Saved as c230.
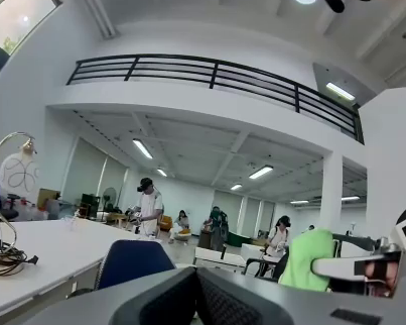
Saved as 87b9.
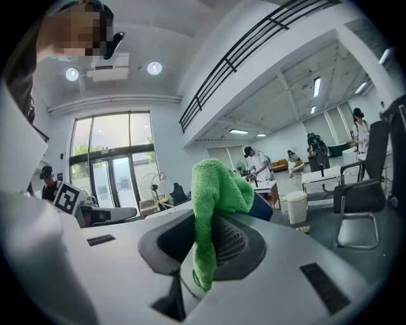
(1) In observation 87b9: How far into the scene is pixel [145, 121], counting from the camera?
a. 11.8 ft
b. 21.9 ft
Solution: a
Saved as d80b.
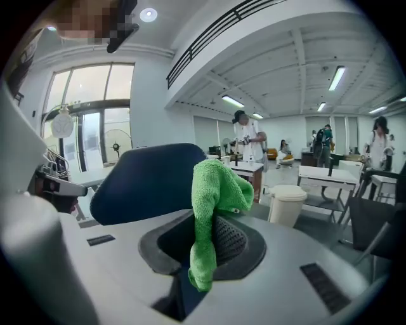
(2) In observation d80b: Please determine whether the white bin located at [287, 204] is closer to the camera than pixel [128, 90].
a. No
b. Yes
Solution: b
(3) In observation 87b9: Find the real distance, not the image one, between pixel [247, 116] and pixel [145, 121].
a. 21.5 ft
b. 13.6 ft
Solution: b
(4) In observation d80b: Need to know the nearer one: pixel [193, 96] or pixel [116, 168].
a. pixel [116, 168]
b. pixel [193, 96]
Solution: a
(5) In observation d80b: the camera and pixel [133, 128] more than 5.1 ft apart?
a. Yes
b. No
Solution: a
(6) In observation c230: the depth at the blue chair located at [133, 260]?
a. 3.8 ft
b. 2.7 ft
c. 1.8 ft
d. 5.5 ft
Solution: c
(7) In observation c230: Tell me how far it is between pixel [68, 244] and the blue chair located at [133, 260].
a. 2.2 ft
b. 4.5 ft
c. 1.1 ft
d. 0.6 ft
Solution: c
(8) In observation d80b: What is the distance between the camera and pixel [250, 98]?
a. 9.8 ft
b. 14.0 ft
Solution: a
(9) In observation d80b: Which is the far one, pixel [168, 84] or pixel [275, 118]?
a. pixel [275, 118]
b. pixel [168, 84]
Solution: a
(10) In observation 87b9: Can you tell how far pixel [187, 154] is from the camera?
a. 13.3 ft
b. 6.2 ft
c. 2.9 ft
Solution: a
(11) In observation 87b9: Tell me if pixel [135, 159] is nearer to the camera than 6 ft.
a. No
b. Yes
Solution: a
